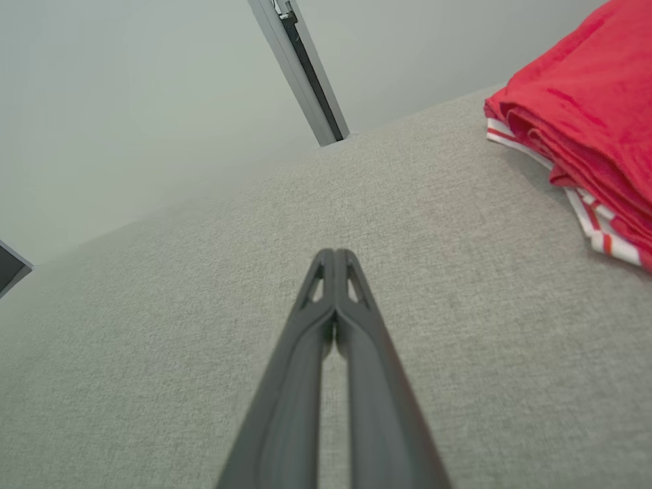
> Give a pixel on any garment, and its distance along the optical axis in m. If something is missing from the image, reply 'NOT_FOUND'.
646,130, 0.143 meters
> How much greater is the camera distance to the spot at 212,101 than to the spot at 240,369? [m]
0.470 meters.
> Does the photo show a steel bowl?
No.
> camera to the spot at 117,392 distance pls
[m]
0.222 meters.
